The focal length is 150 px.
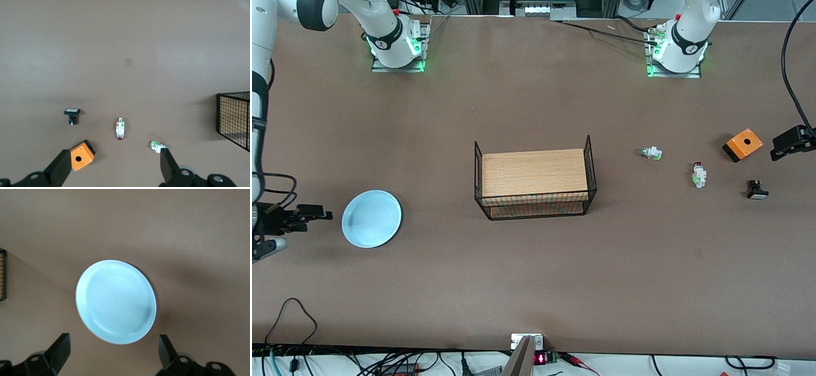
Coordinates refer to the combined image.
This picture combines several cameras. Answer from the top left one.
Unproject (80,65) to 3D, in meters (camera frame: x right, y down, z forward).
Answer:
(-0.169, -0.110, 0.560)

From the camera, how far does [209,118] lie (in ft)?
1.925

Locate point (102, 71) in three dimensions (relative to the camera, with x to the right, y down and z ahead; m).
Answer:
(-0.088, -0.090, 0.562)

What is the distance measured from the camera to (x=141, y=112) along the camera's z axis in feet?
1.917

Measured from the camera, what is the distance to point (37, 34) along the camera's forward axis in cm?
54.4

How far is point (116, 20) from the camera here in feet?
1.764

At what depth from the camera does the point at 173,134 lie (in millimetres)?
596

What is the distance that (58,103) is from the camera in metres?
0.580

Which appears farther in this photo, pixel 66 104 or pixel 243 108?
pixel 66 104

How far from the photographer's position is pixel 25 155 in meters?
0.608

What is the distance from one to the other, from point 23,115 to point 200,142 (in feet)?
2.327

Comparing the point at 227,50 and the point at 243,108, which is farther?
the point at 227,50

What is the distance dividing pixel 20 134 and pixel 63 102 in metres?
0.222

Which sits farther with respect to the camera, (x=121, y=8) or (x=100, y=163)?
(x=100, y=163)

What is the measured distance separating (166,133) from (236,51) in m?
0.403

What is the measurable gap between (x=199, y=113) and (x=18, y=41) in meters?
0.733

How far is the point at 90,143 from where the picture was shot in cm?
60.2
